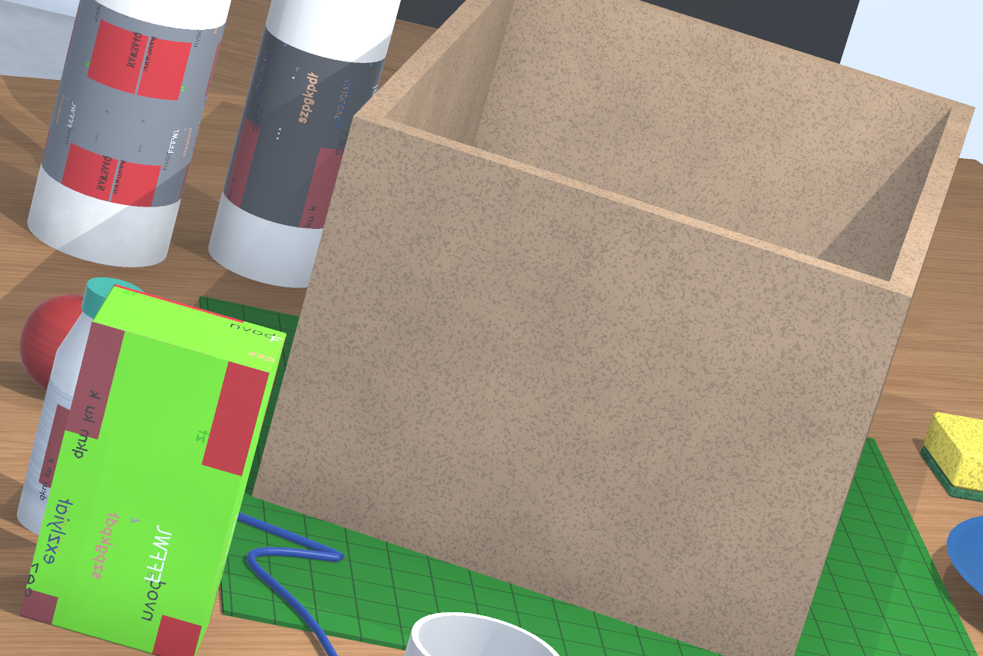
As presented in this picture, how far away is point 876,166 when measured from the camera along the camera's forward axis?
2.280 m

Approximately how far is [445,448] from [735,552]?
0.162 m

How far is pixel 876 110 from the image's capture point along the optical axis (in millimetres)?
2270

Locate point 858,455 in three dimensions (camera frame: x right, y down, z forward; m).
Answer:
(0.188, 0.065, 1.928)

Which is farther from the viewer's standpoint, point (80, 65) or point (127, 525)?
point (80, 65)

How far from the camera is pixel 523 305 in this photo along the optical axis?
1941mm

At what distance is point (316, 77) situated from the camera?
2.265 m

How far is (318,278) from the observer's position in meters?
1.959

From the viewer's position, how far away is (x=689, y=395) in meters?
1.937

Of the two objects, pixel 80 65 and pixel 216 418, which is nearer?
pixel 216 418

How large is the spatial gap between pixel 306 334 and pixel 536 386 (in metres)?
0.125

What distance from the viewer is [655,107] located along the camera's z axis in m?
2.298

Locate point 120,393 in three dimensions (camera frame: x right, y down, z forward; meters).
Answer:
(-0.174, 0.031, 1.762)

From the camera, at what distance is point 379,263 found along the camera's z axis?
195.0cm

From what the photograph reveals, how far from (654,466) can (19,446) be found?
1.106 feet

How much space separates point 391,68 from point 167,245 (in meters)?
1.121

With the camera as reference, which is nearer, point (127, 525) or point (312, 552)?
point (127, 525)

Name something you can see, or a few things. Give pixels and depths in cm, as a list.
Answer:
- box (151,472): 177.4 cm
